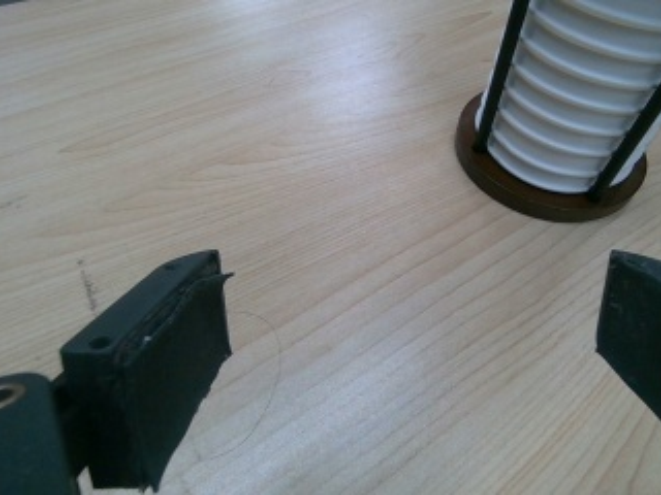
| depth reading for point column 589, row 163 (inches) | 8.1 |
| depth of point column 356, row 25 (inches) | 13.4 |
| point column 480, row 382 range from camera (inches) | 7.0 |
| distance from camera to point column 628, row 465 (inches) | 6.2 |
